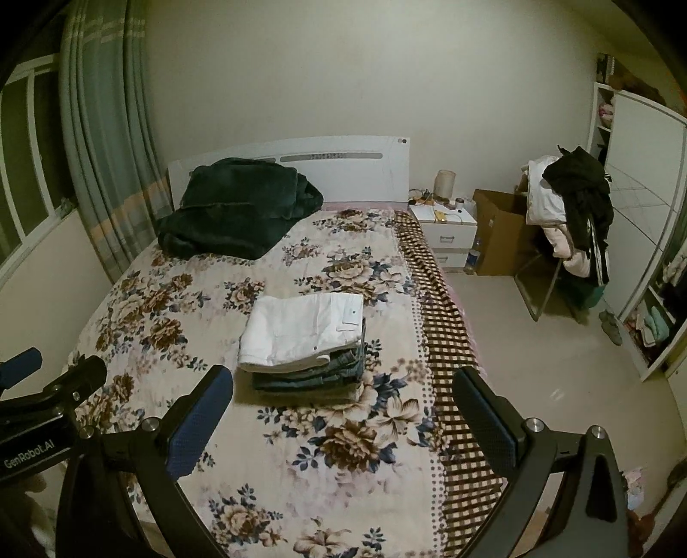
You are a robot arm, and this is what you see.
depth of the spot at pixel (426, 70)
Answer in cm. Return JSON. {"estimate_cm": 126.1}
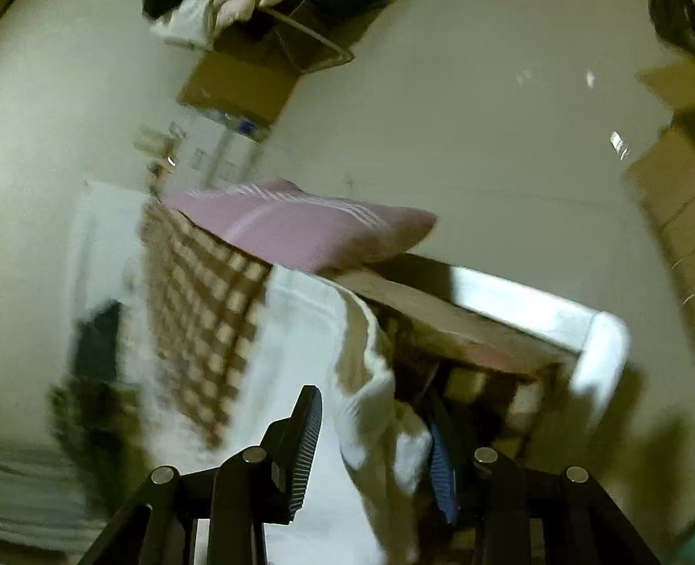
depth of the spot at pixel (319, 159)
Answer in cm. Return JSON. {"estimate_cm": 116.0}
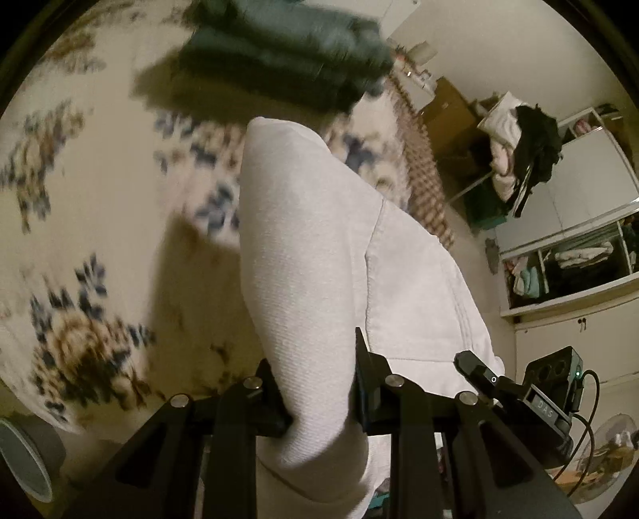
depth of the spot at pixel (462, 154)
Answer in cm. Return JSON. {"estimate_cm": 161.5}
